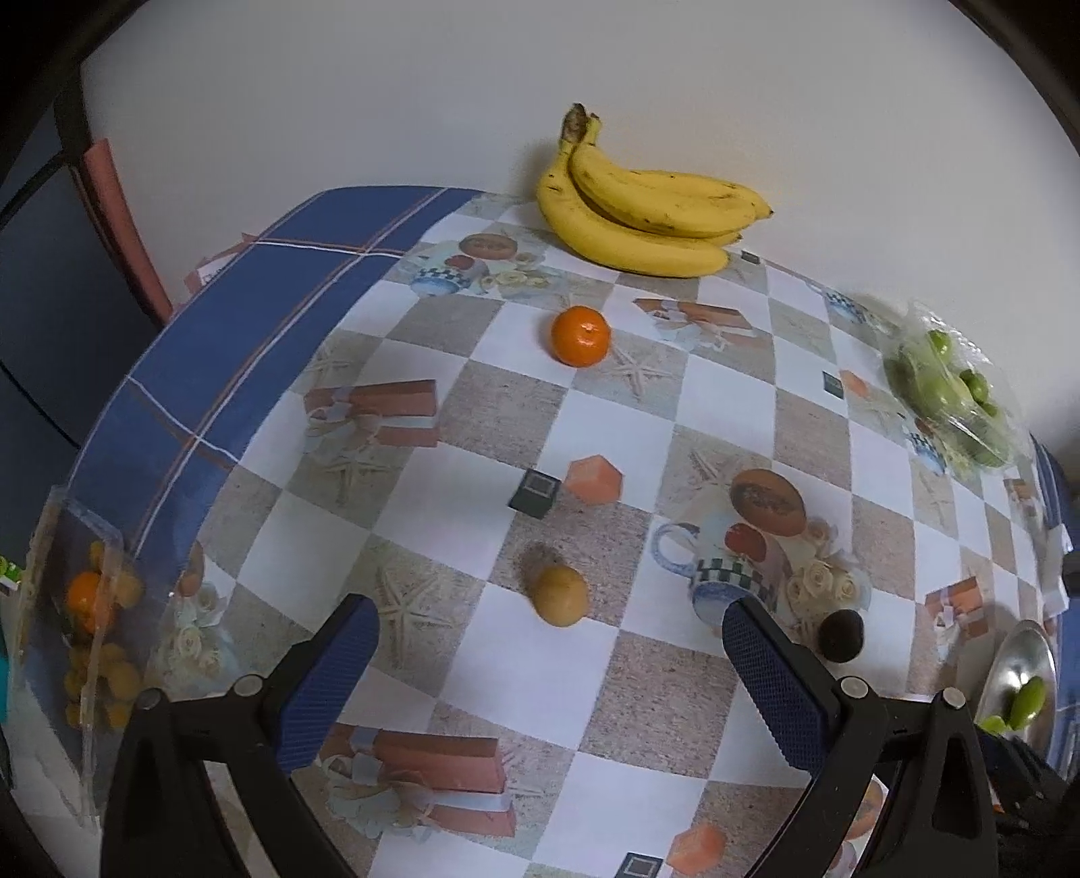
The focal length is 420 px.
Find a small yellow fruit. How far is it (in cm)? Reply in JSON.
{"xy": [560, 592], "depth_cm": 16.8}
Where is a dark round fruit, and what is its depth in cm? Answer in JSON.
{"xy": [842, 629], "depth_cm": 16.0}
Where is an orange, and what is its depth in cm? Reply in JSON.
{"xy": [579, 330], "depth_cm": 22.7}
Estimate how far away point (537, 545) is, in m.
0.199
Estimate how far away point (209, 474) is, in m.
0.207
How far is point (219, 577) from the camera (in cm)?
17.8
